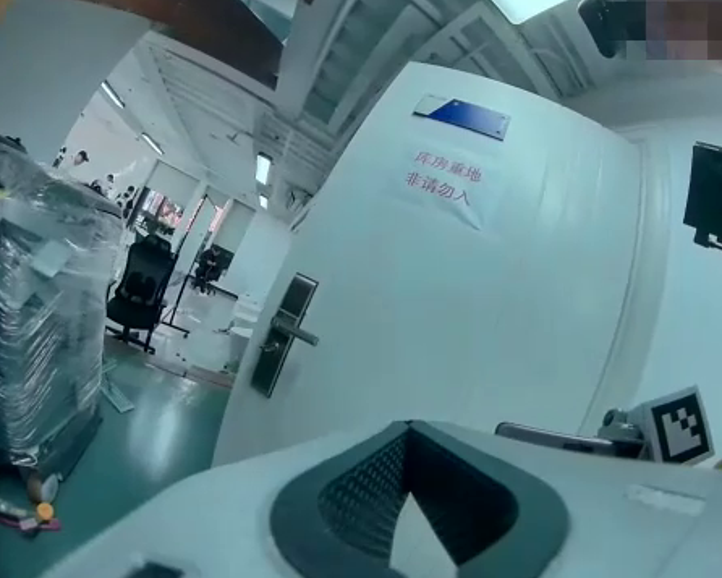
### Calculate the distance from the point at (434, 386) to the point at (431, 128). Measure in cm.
About 70.9cm.

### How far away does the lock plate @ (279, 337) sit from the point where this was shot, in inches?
About 24.5in.

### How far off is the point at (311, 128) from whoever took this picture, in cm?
About 201.1cm.

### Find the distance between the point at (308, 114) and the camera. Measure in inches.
About 75.8in.

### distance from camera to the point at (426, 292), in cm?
About 55.4cm.

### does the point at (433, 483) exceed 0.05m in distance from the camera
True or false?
True.

